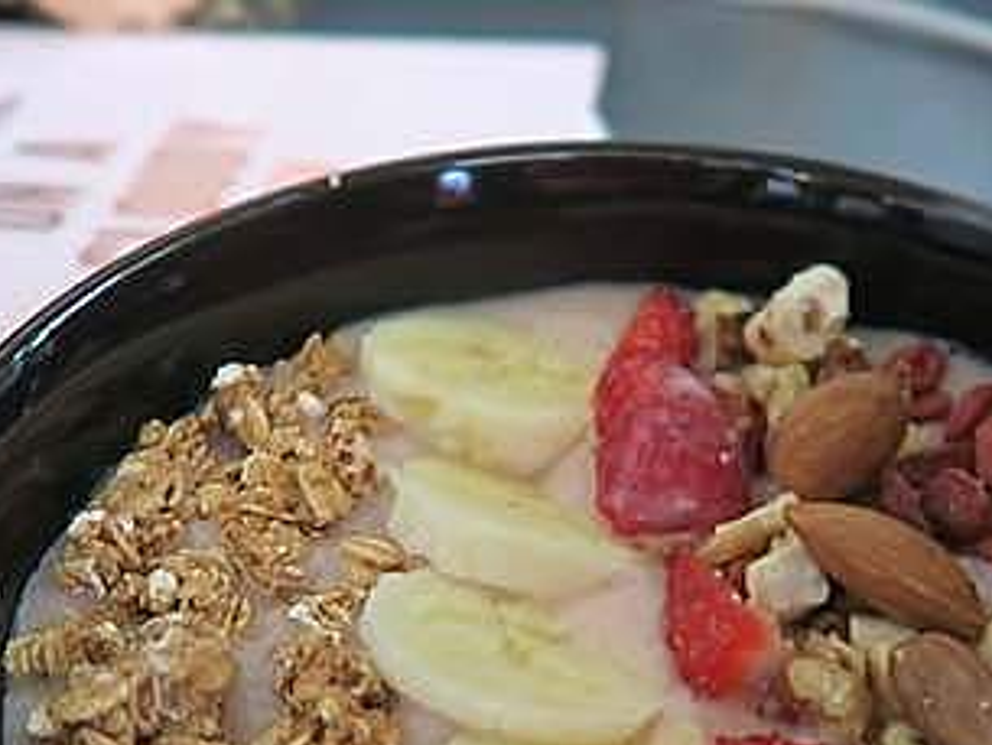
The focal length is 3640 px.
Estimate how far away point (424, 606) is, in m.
0.385
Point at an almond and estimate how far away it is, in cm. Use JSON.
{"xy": [889, 567], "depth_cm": 38.5}
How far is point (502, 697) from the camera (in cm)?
37.0
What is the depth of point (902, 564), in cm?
38.6
